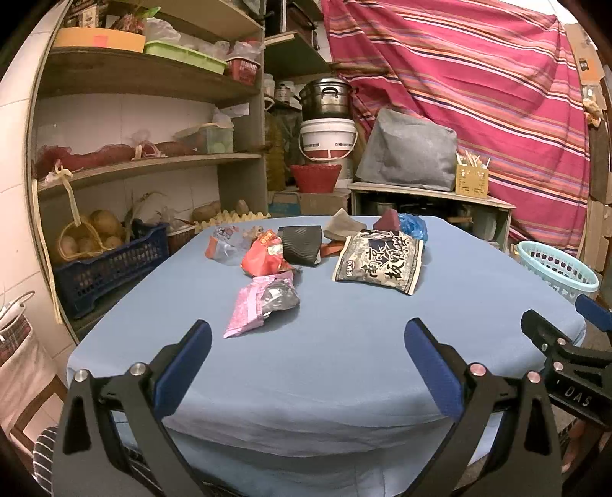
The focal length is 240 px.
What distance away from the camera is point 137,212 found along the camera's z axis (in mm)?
662

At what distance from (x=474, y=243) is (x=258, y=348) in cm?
51.8

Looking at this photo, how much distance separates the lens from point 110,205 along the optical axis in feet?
1.83

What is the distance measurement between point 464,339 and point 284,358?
0.620 ft

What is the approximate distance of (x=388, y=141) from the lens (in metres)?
0.96

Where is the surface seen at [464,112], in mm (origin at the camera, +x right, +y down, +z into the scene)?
(879, -771, 913)

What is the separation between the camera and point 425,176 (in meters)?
0.93

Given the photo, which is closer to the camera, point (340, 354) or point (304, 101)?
point (340, 354)

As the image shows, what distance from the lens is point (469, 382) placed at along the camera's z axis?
0.188 ft

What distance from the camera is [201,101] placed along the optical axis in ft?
2.71

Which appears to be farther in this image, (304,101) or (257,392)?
(304,101)

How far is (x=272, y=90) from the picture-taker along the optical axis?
1.11 metres

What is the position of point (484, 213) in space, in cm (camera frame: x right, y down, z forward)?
(82.9, -17.6, 86.0)

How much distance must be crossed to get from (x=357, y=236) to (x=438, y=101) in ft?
3.93

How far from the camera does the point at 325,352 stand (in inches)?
8.19

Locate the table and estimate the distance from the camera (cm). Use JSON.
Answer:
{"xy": [344, 344], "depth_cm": 21.7}

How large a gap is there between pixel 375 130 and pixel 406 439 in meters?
1.19

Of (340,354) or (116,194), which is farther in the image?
(116,194)
